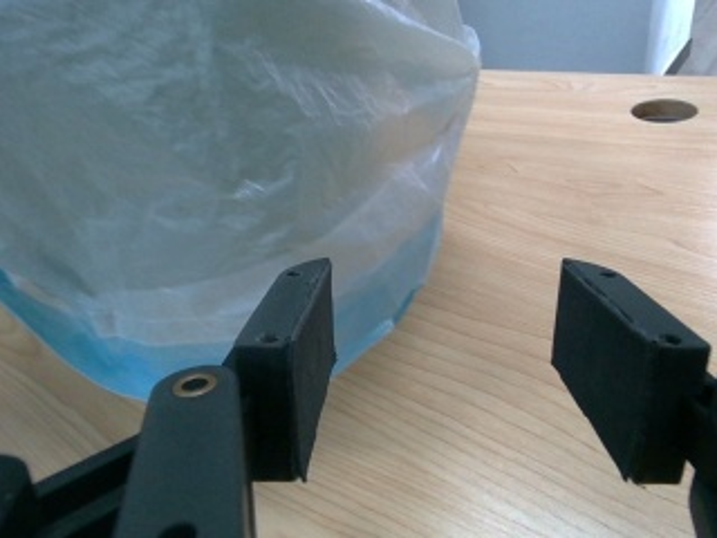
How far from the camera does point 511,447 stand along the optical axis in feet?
0.610

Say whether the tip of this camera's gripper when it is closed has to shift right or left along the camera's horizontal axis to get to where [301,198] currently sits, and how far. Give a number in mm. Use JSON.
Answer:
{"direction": "left", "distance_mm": 36}

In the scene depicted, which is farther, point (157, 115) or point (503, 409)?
point (503, 409)

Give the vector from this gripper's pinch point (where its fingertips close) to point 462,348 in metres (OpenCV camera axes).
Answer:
(0.031, 0.032, 0.120)

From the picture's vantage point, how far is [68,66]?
13.2 cm

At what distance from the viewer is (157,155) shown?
0.140 metres

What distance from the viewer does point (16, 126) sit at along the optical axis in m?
0.145

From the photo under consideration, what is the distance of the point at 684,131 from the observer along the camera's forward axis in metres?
0.345

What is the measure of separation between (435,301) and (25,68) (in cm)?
19.4

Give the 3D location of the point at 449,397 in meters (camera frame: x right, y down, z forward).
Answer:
(0.040, 0.056, 0.211)

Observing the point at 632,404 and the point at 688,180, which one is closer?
the point at 632,404

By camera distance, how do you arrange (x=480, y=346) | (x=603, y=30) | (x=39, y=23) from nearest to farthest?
(x=39, y=23)
(x=480, y=346)
(x=603, y=30)

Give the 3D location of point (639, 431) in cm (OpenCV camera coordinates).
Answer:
(4.3, 2.5, 7.1)

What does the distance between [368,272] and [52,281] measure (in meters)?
0.119

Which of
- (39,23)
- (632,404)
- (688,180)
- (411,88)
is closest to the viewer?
(632,404)

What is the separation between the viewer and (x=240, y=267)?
154mm

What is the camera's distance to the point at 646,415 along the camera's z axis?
0.230 feet

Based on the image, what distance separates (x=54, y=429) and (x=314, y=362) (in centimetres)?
22.5

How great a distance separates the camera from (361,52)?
0.151m

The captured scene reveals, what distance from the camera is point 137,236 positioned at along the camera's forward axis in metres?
0.158

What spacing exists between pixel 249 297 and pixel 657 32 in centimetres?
190.6

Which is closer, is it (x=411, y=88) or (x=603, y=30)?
(x=411, y=88)

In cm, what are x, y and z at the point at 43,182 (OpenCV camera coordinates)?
(-9.6, -2.6, 15.7)

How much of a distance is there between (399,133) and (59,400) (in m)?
0.228

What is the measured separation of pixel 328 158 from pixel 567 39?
1.832 m

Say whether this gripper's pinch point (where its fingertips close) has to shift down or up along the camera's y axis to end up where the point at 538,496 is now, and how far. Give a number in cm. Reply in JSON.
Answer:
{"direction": "down", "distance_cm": 7.5}

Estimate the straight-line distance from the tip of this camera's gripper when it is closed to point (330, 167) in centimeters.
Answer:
6.3
